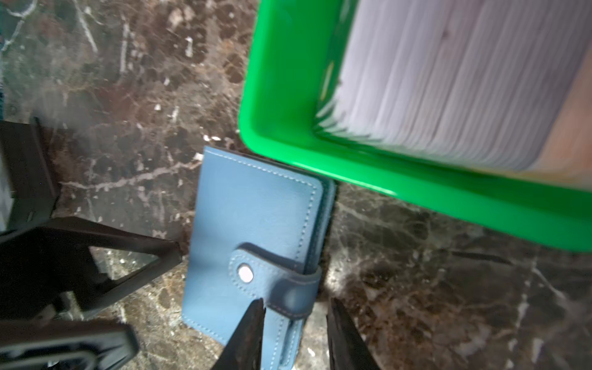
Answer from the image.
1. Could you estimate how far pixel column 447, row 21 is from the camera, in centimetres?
3.8
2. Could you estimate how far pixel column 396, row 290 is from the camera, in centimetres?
9.0
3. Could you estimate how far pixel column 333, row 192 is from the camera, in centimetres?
9.6
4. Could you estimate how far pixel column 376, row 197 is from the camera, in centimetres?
9.2
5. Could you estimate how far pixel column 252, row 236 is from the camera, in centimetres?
10.6
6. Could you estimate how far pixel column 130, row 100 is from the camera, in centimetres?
17.9
